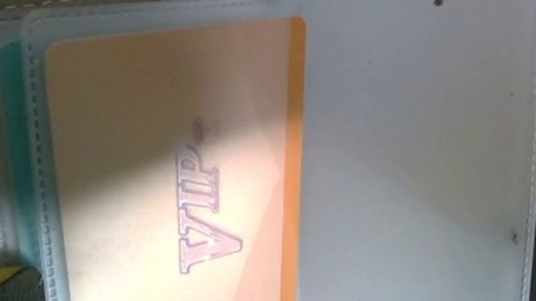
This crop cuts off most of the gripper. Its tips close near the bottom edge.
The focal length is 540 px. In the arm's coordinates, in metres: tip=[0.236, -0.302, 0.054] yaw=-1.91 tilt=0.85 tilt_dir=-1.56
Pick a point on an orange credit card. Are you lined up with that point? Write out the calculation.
Orange credit card: at (177, 203)
Going straight down, the gripper lands at: (195, 242)
Offset right in the image ≈ -0.003 m
Offset up in the image ≈ 0.009 m
Image right, in the arm's axes = (cos(yaw), sin(yaw)) = (cos(-1.91), sin(-1.91)) = (-0.333, -0.943)
Image up, in the arm's axes = (-sin(yaw), cos(yaw)) = (0.943, -0.333)
Move = offset right * image right + offset up * image up = -0.003 * (-0.333, -0.943) + 0.009 * (0.943, -0.333) = (0.009, 0.000) m
Target = tip + move = (0.236, -0.302) + (0.009, 0.000) = (0.245, -0.302) m
Length of the move = sqrt(0.009^2 + 0.000^2) = 0.009 m
Lined up (within 0.02 m)? 0.009 < 0.02, so yes
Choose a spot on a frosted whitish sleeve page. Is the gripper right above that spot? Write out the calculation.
Frosted whitish sleeve page: at (417, 188)
Going straight down, the gripper lands at: (195, 242)
Offset right in the image ≈ 0.036 m
Offset up in the image ≈ 0.009 m
Image right, in the arm's axes = (cos(yaw), sin(yaw)) = (cos(-1.91), sin(-1.91)) = (-0.333, -0.943)
Image up, in the arm's axes = (-sin(yaw), cos(yaw)) = (0.943, -0.333)
Move = offset right * image right + offset up * image up = 0.036 * (-0.333, -0.943) + 0.009 * (0.943, -0.333) = (-0.004, -0.037) m
Target = tip + move = (0.236, -0.302) + (-0.004, -0.037) = (0.232, -0.339) m
Length of the move = sqrt((-0.004)^2 + (-0.037)^2) = 0.037 m
Lined up (within 0.02 m)? 0.037 >= 0.02, so no
